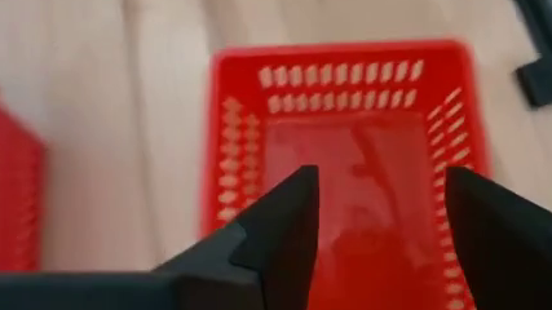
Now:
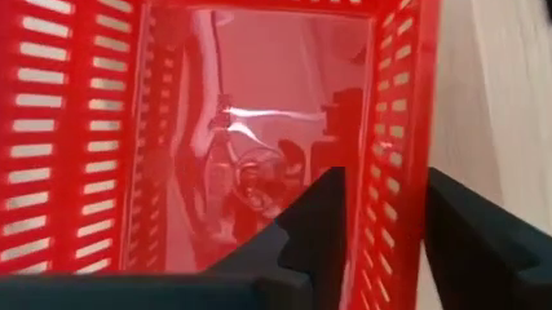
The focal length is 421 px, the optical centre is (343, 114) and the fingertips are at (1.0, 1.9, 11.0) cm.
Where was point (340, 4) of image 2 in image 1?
[398, 107]
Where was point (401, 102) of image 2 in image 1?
[458, 158]
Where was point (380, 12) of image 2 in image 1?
[425, 109]
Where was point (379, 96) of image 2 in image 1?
[435, 162]
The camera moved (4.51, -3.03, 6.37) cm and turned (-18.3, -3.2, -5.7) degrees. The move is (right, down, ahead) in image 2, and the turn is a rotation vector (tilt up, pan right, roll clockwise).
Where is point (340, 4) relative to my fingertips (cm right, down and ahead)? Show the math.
In image 1: (398, 107)
Lens distortion: small
Corrected for the turn = (398, 107) rotated by (18.3, 3.2, 5.7) degrees = (434, -26)
Disparity in x = 434 - 340 = 94 px
Pixels from centre = 434 - 343 = 91 px
Depth = (focal length * move right - pixels from centre * move ahead) / disparity = (421 * 4.51 - 91 * 6.37) / 94 = (1898.71 - 579.67) / 94 = 1319.04 / 94 = 14.0 cm
Right of the camera = (x - centre x) * depth / focal length = (340 - 343) * 14.0 / 421 = -0.1 cm
Down from the camera = (y - centre y) * depth / focal length = (4 - 114) * 14.0 / 421 = -3.7 cm
From the fingertips = (right, down, depth) - fingertips = (-0.1, -3.7, 14.0) - (1.0, 1.9, 11.0) = (-1.1, -5.6, 3.0) cm
Between the fingers? no
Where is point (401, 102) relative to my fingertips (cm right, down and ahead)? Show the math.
In image 1: (458, 158)
Lens distortion: small
Corrected for the turn = (458, 158) rotated by (18.3, 3.2, 5.7) degrees = (487, 35)
Disparity in x = 487 - 401 = 86 px
Pixels from centre = 487 - 343 = 144 px
Depth = (focal length * move right - pixels from centre * move ahead) / disparity = (421 * 4.51 - 144 * 6.37) / 86 = (1898.71 - 917.28) / 86 = 981.43 / 86 = 11.4 cm
Right of the camera = (x - centre x) * depth / focal length = (401 - 343) * 11.4 / 421 = 1.6 cm
Down from the camera = (y - centre y) * depth / focal length = (102 - 114) * 11.4 / 421 = -0.3 cm
From the fingertips = (right, down, depth) - fingertips = (1.6, -0.3, 11.4) - (1.0, 1.9, 11.0) = (0.6, -2.2, 0.4) cm
Between the fingers? no
